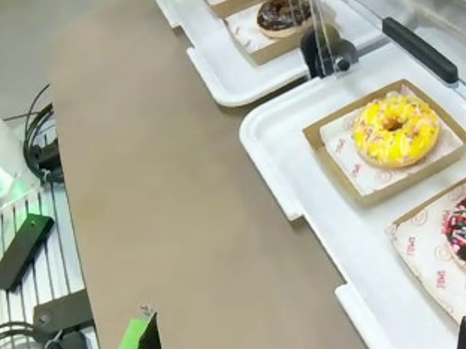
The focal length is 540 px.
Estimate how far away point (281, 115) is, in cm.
66.0
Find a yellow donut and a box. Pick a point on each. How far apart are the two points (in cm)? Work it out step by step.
Yellow donut: pixel (395, 130), depth ≈ 57.6 cm
Box: pixel (392, 179), depth ≈ 56.5 cm
Gap across the image ≈ 5.3 cm
Depth gap = 57.6 - 56.5 = 1.1 cm
Distance = √(gap across the image² + depth gap²) = √(5.3² + 1.1²) = 5.4 cm
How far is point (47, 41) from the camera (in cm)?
284.1
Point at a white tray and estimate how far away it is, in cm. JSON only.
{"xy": [405, 328], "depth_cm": 45.7}
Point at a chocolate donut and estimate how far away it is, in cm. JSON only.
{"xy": [283, 14], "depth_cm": 78.9}
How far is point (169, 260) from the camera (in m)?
0.586
